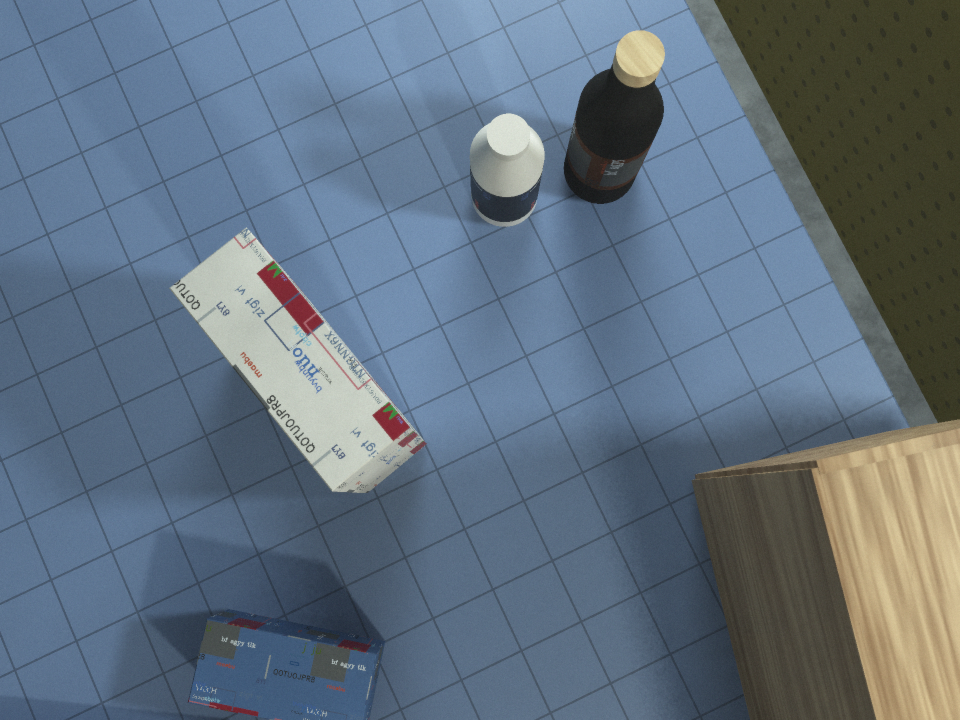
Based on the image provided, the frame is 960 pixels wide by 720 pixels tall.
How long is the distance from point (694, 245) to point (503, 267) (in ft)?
0.517

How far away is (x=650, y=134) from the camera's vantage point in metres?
0.742

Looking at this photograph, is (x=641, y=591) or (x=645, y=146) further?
(x=641, y=591)

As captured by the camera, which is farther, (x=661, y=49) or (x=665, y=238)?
(x=665, y=238)

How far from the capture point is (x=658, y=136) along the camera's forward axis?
2.919 feet

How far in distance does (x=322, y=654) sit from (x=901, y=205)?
3.218 ft

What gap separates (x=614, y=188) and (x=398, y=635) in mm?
389

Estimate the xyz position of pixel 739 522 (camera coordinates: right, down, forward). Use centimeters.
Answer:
(17.5, 10.9, 72.1)

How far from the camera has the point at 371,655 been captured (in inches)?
30.26

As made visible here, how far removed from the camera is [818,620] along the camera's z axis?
0.587m

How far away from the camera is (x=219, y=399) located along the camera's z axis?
86.3 centimetres

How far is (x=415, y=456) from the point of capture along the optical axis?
0.856 meters

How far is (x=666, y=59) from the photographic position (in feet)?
2.947

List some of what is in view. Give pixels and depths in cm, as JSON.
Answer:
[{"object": "bottle", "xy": [616, 121], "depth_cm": 72.1}]

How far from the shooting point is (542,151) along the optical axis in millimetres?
780

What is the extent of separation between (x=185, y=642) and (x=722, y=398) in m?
0.466

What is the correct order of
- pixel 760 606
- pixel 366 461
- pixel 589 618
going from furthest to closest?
pixel 589 618 > pixel 760 606 > pixel 366 461

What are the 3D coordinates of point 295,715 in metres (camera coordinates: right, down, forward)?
(-0.131, 0.253, 0.763)
